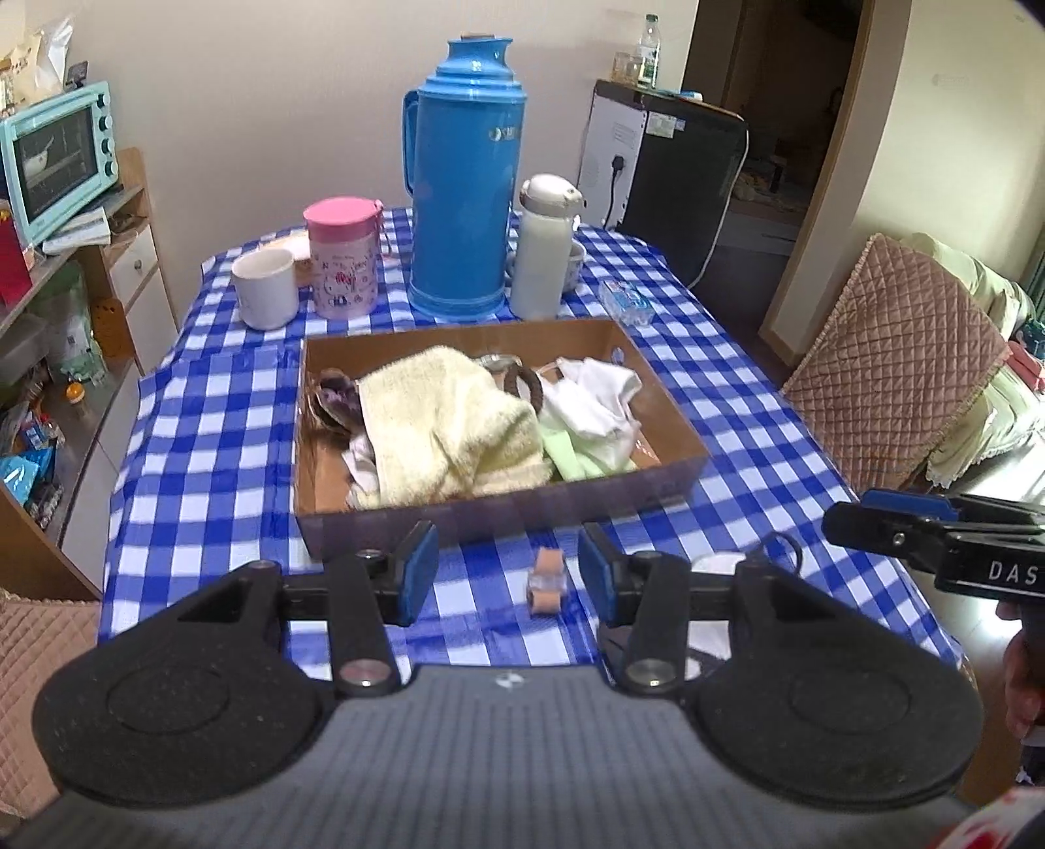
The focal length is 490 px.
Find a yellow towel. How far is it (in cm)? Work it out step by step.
Position in the image: (444, 432)
Endpoints: (368, 435), (532, 410)
Span in the image = sqrt((532 - 368)**2 + (435 - 410)**2) = 166 px
Physical span ~ 13.6 cm
Depth = focal length * physical span / span in the image = 490 * 13.6 / 166 = 40.1 cm
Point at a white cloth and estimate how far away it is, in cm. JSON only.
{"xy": [586, 405], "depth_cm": 44.4}
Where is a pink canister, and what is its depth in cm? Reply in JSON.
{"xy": [343, 225], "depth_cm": 50.2}
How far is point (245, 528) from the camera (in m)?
0.357
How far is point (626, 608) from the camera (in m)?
0.094
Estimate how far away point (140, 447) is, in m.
0.399
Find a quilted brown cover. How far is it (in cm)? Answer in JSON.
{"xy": [905, 352], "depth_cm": 76.8}
